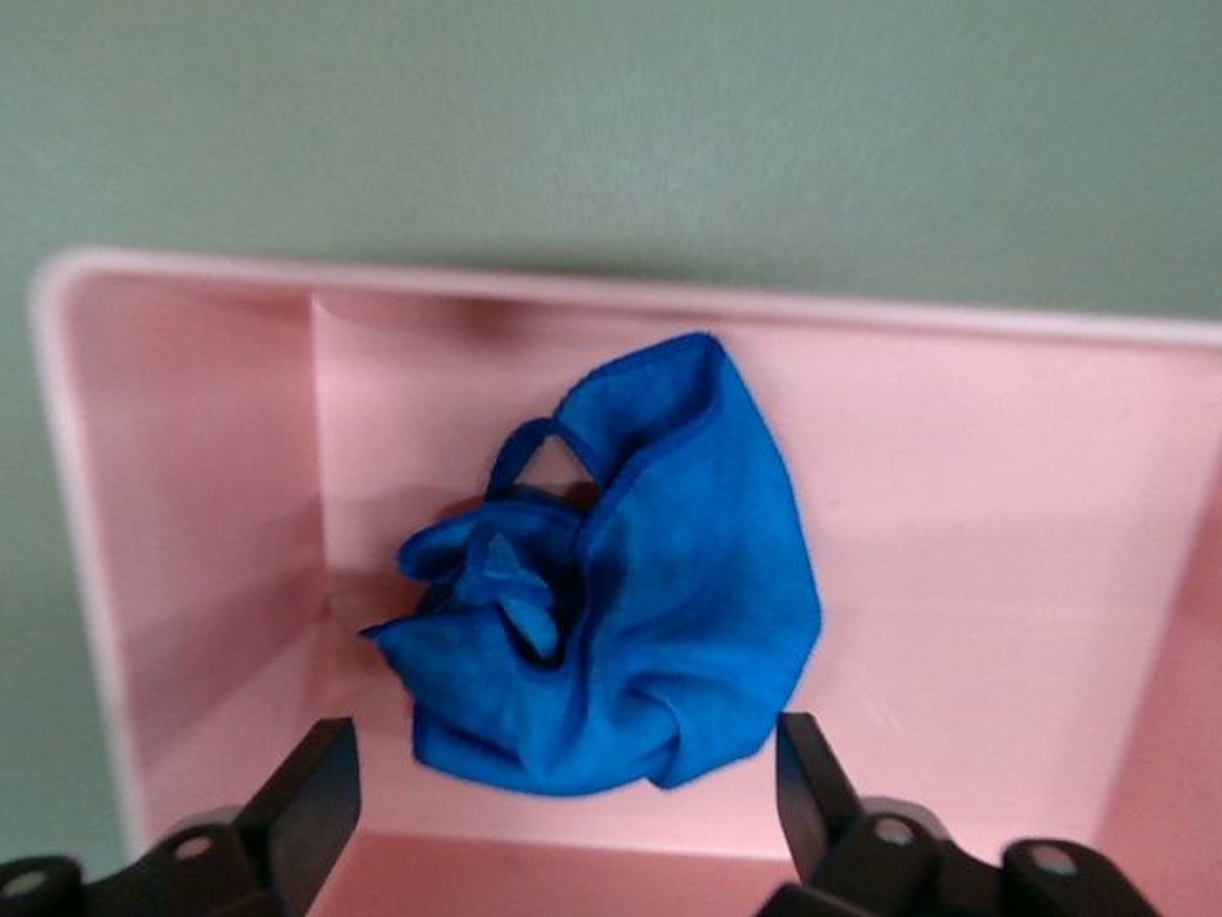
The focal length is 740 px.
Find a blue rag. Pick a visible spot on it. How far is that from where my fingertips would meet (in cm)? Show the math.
Where the fingertips would meet: pixel (566, 730), depth ≈ 16.4 cm
Blue rag: pixel (621, 640), depth ≈ 22.8 cm
Forward = object depth - fingertip depth = 22.8 - 16.4 = 6.4 cm
Right of the fingertips ≈ 1.3 cm
Down from the fingertips ≈ -0.5 cm
Total distance = √(forward² + right² + down²) = √(6.4² + 1.3² + (-0.5)²) = 6.5 cm
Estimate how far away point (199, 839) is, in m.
0.105
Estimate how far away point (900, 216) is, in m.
0.222
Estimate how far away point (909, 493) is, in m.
0.249
